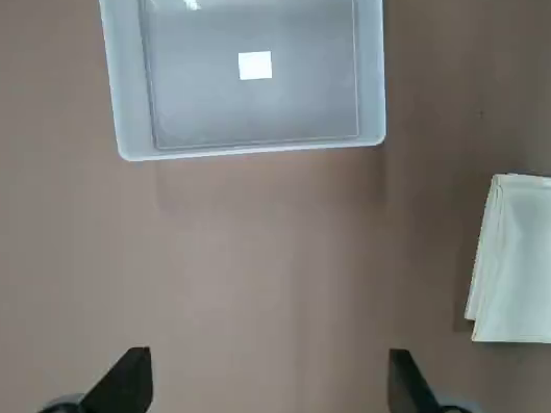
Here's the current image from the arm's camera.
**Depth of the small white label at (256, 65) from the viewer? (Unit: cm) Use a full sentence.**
From where the picture was taken, the small white label at (256, 65) is about 57.7 centimetres away.

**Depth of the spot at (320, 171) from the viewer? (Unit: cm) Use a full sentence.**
From where the picture was taken, the spot at (320, 171) is about 58.9 centimetres away.

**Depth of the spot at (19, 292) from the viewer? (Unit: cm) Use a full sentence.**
From where the picture was taken, the spot at (19, 292) is about 62.4 centimetres away.

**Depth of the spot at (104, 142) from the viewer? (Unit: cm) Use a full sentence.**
From where the picture was taken, the spot at (104, 142) is about 59.4 centimetres away.

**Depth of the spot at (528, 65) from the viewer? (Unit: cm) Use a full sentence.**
From where the picture was taken, the spot at (528, 65) is about 56.1 centimetres away.

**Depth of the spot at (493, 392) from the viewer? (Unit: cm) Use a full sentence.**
From where the picture was taken, the spot at (493, 392) is about 62.1 centimetres away.

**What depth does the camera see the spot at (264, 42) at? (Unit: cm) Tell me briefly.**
The spot at (264, 42) sits 57.2 centimetres from the camera.

